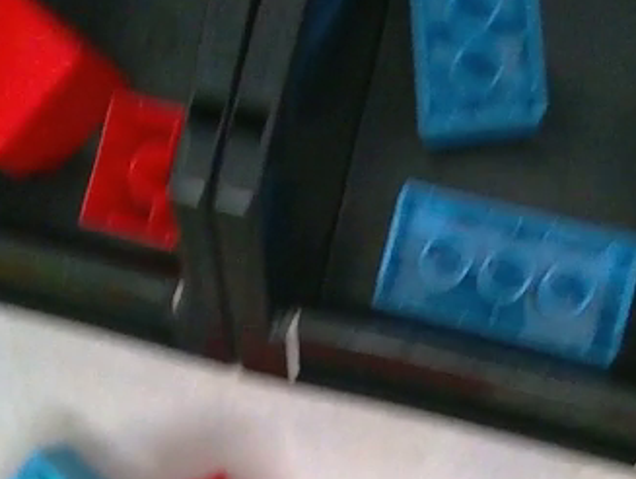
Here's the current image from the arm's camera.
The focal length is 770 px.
How far into the scene is the spot at column 432, row 24, counting from the camera?

I'd estimate 205 millimeters.

How far into the scene is the spot at column 323, row 84, counting from the camera?

I'd estimate 182 millimeters.

How far into the scene is the spot at column 253, row 156, counting from the camera?

I'd estimate 156 millimeters.

